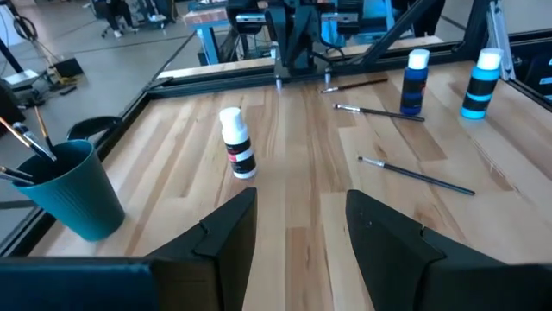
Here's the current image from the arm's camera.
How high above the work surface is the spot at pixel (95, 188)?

About 7.0 centimeters

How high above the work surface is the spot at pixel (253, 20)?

About 17.3 centimeters

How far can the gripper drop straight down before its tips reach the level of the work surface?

About 17.9 centimeters

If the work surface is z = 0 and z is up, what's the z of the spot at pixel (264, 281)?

About 0.0 centimeters

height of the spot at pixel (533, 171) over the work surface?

About 0.0 centimeters

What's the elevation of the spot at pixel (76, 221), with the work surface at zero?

About 4.3 centimeters

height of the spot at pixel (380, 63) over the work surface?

About 1.6 centimeters

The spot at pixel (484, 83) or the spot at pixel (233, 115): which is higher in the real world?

The spot at pixel (233, 115)

